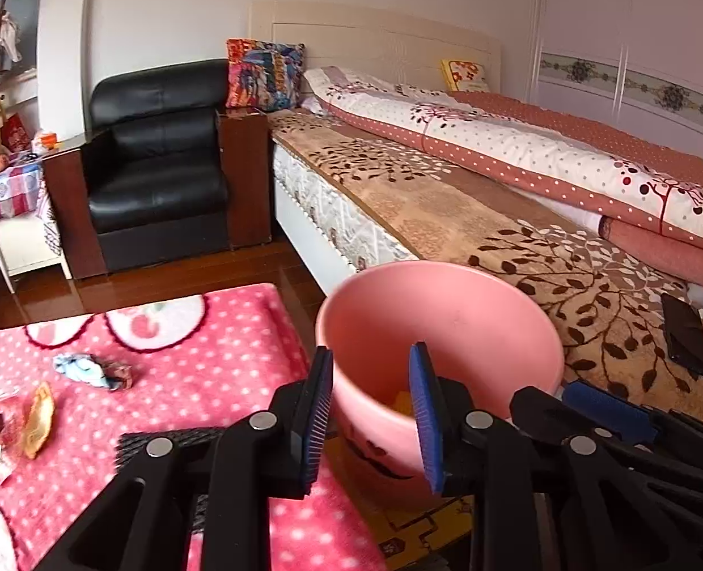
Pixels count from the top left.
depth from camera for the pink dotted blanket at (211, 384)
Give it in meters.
0.271 m

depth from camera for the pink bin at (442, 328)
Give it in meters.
0.416 m

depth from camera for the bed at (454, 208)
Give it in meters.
0.572 m

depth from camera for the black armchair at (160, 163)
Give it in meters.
1.247 m

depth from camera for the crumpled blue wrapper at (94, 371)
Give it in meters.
0.236 m

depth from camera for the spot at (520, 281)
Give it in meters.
0.402 m

